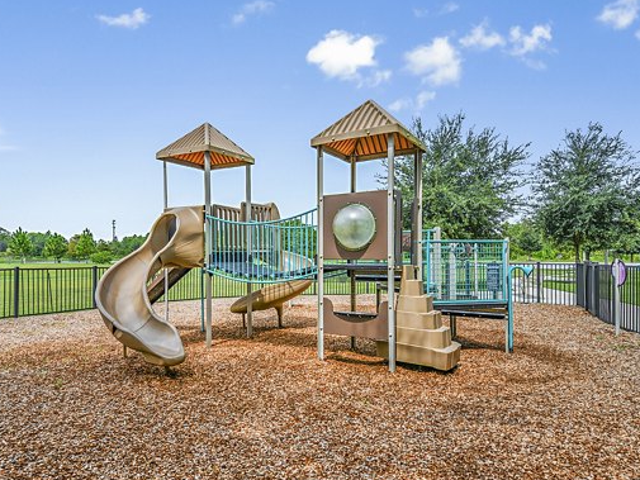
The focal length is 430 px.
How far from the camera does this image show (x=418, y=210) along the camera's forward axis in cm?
693

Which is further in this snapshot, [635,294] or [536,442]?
[635,294]

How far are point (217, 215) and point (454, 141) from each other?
20.8m

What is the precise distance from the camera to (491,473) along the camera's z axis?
329 cm

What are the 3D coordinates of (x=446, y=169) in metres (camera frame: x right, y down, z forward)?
(6.96, -3.91, 24.12)

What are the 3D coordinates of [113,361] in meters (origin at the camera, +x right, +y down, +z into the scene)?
(-3.24, 1.91, 6.62)

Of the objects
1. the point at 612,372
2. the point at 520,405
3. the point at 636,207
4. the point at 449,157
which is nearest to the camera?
the point at 520,405

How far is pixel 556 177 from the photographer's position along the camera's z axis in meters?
23.3

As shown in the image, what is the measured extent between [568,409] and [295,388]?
118 inches

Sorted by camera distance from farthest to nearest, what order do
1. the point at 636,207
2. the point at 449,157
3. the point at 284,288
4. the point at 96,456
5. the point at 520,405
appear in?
the point at 449,157
the point at 636,207
the point at 284,288
the point at 520,405
the point at 96,456

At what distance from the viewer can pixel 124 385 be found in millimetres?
5438

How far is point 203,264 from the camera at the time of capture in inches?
307

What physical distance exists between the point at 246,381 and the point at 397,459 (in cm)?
265

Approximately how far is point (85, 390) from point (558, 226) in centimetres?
2234

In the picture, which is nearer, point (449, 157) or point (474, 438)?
point (474, 438)

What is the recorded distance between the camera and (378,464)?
3.39 meters

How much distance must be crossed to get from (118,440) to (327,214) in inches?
165

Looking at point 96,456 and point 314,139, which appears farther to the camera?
point 314,139

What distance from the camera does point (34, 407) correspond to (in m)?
4.60

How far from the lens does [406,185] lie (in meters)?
23.0

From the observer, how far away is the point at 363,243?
643cm

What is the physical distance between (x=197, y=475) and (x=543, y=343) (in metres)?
7.18

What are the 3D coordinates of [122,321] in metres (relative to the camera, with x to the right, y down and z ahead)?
(-2.92, 1.20, 6.23)
